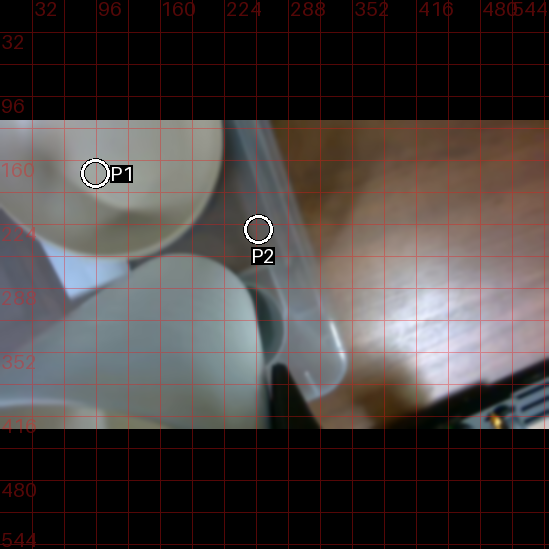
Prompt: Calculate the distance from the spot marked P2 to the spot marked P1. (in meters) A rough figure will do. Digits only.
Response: 0.17

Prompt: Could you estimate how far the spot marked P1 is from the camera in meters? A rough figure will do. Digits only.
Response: 0.29

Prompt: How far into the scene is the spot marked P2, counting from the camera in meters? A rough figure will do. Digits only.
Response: 0.34

